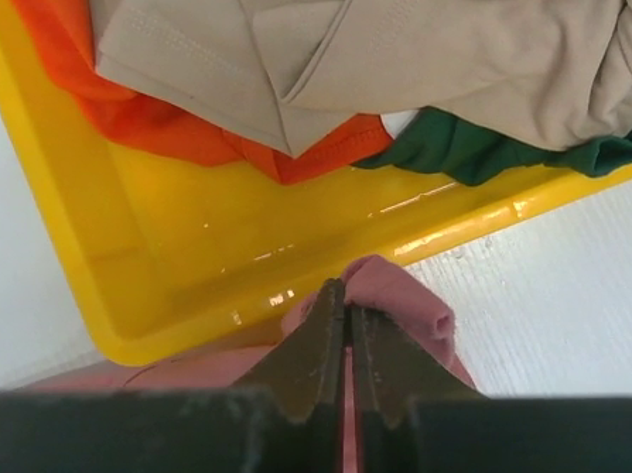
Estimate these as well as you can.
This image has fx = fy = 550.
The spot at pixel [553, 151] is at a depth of 0.234 m.
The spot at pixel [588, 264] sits 0.283 m from the camera.
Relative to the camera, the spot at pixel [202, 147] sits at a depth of 0.278 m.
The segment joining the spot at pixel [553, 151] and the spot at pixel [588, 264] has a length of 0.083 m.
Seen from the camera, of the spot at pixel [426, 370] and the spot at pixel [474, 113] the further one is the spot at pixel [474, 113].
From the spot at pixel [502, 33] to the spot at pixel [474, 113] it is 0.039 m.
